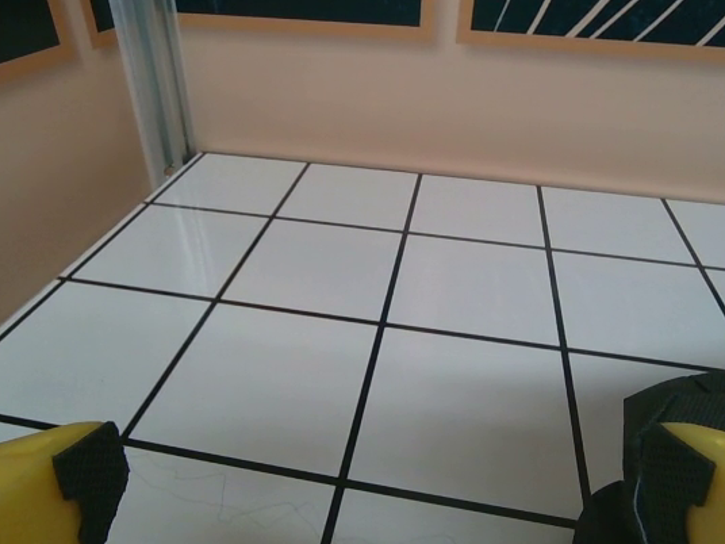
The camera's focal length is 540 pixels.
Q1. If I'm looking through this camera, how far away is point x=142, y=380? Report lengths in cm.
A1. About 26.8 centimetres.

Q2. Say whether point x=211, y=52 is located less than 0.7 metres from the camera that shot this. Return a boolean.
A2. True

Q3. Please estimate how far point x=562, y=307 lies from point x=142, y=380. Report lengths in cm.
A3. It's about 23.5 centimetres.

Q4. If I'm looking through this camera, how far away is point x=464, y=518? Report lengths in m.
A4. 0.210 metres from the camera.

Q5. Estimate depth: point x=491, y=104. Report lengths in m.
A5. Maybe 0.456 metres.

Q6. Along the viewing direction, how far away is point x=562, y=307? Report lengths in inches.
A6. Somewhere near 12.5 inches.

